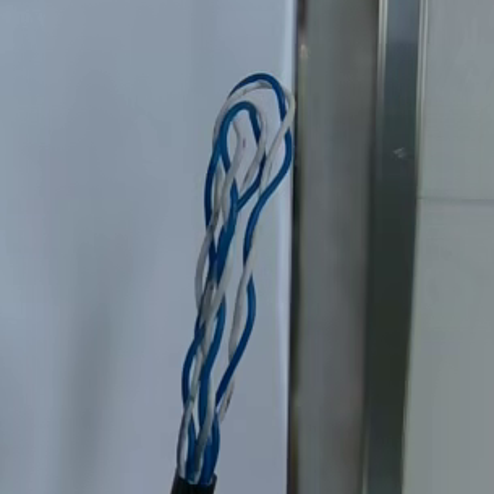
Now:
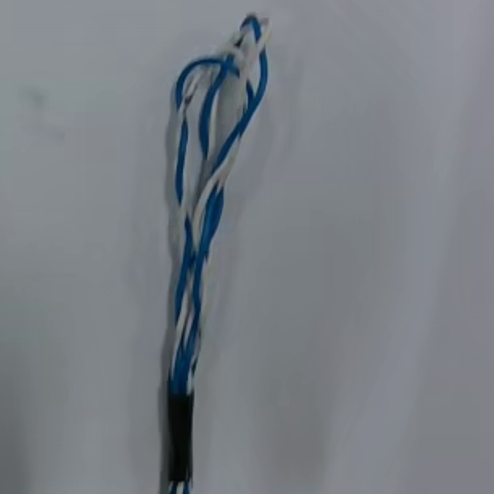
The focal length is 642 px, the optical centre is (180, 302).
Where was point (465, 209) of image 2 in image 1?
[207, 144]
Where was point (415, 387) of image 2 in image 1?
[194, 272]
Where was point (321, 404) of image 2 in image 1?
[128, 288]
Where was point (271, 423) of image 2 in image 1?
[94, 305]
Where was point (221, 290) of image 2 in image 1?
[44, 213]
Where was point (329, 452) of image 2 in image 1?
[140, 324]
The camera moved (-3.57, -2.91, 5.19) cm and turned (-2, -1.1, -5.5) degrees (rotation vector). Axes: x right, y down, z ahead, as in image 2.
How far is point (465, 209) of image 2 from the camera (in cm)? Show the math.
Match in image 1: (207, 144)
Lens distortion: small
With the camera's turn undone = (207, 144) rotated by (2, 1.1, 5.5) degrees = (236, 124)
Parallax in x = 236 - 465 = -229 px
Pixels from centre = 236 - 180 = 56 px
Depth = (focal length · move right - pixels from centre · move ahead) / parallax = (642 · (-3.57) - 56 · 5.19) / (-229) = (-2291.94 - 290.64) / (-229) = -2582.58 / (-229) = 11.3 cm
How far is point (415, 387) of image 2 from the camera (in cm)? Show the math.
Match in image 1: (194, 272)
Lens distortion: small
With the camera's turn undone = (194, 272) rotated by (2, 1.1, 5.5) degrees = (210, 252)
Parallax in x = 210 - 415 = -205 px
Pixels from centre = 210 - 180 = 30 px
Depth = (focal length · move right - pixels from centre · move ahead) / parallax = (642 · (-3.57) - 30 · 5.19) / (-205) = (-2291.94 - 155.7) / (-205) = -2447.64 / (-205) = 11.9 cm
